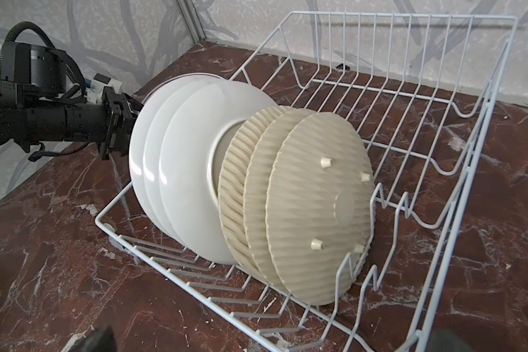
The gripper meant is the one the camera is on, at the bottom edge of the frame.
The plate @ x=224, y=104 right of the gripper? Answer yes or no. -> no
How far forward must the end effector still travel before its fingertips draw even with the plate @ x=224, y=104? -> 27.6 centimeters
